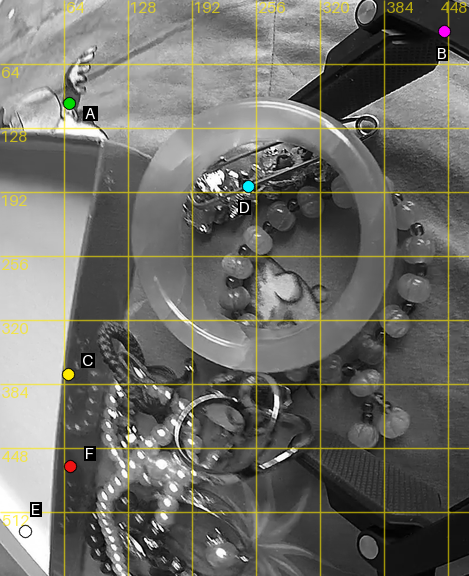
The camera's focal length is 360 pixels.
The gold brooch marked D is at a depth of 121 millimeters.
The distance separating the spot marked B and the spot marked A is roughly 188 millimeters.
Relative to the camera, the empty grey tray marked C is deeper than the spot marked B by 85 millimeters.
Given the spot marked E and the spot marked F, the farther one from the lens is the spot marked E.
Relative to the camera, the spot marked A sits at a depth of 169 millimeters.
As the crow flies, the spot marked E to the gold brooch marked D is 295 millimeters.
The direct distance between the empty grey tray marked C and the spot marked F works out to 55 millimeters.
